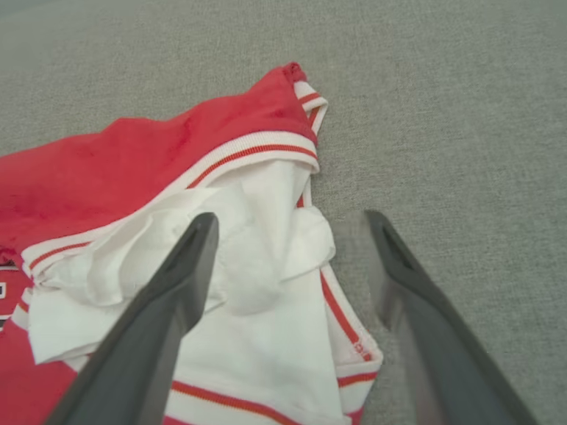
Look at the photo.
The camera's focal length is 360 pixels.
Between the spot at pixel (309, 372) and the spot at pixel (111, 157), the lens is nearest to the spot at pixel (309, 372).
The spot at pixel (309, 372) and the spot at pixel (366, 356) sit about 1 inch from each other.
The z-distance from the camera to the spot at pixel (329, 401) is 5 inches.
